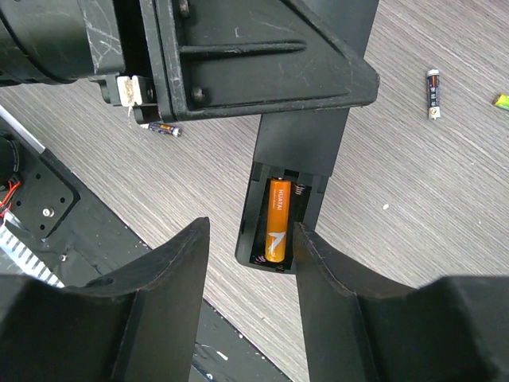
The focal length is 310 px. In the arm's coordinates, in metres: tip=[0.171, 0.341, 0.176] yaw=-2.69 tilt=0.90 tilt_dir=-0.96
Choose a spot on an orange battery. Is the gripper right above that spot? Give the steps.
Orange battery: pixel (280, 187)
Where the gripper would land: (252, 227)
Error right in the image ≈ 0.014 m
Error up in the image ≈ 0.020 m
Image right, in the arm's axes = (cos(yaw), sin(yaw)) = (cos(-2.69), sin(-2.69)) = (-0.900, -0.436)
Image up, in the arm's axes = (-sin(yaw), cos(yaw)) = (0.436, -0.900)
Move = error right × image right + error up × image up = 0.014 × (-0.900, -0.436) + 0.020 × (0.436, -0.900) = (-0.004, -0.024) m
Target = tip + move = (0.171, 0.341) + (-0.004, -0.024) = (0.167, 0.317) m
Length of the move = √((-0.004)² + (-0.024)²) = 0.024 m
Lined up (within 0.02 m)? 0.024 ≥ 0.02, so no
